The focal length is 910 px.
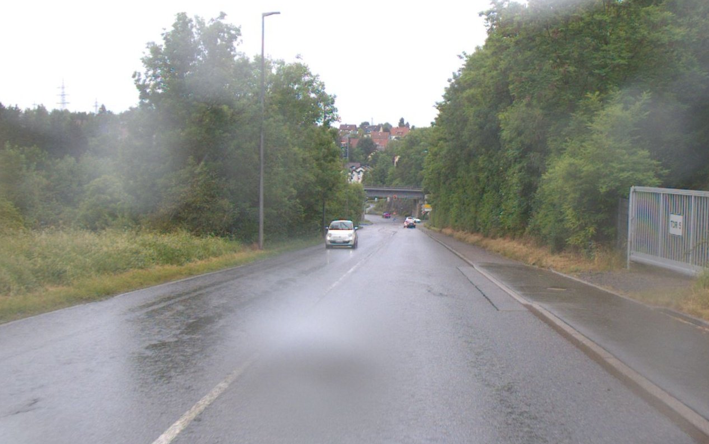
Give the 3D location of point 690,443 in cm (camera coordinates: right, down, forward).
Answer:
(233, 146, 616)

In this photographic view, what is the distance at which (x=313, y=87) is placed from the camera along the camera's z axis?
50.0 metres

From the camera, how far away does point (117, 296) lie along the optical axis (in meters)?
17.8

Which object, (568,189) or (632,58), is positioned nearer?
(568,189)

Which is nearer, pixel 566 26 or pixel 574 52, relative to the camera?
pixel 566 26

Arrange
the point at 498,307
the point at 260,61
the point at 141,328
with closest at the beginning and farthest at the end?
the point at 141,328 < the point at 498,307 < the point at 260,61

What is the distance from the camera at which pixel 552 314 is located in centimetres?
1352

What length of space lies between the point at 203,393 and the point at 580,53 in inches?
1037

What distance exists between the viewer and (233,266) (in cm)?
2950

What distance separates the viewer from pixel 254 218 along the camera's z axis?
46.6m

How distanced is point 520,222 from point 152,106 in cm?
1731

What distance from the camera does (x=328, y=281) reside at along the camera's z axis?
2238 cm

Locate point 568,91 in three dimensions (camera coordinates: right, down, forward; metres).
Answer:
(7.58, -4.41, 31.70)

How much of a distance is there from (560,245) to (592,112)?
5050 millimetres

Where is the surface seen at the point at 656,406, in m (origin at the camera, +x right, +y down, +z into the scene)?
(2.49, 1.45, 7.33)

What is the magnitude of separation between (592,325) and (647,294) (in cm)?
602

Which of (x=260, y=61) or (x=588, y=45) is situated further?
(x=260, y=61)

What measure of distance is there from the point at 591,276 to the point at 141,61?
79.3 feet

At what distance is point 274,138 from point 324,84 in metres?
10.5

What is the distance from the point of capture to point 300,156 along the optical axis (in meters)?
56.6

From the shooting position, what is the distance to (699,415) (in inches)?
261

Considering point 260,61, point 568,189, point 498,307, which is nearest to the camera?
point 498,307

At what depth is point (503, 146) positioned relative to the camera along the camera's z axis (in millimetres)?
44752
